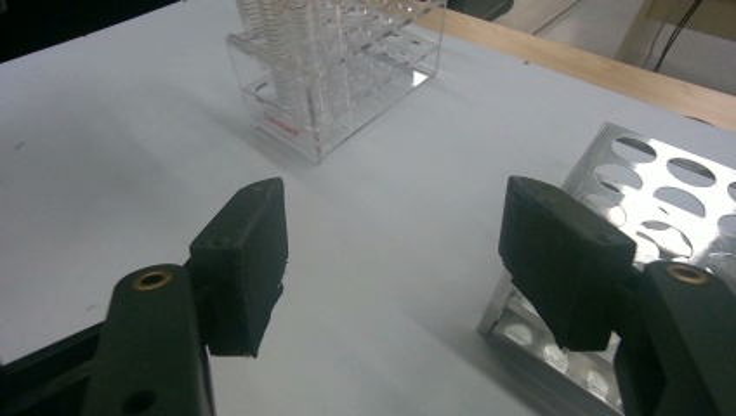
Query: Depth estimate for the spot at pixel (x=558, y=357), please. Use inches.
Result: 6.9
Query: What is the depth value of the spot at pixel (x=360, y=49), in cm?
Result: 25.0
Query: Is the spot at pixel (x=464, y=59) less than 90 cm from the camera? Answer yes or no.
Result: Yes
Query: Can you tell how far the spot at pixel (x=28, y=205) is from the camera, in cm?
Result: 25.5
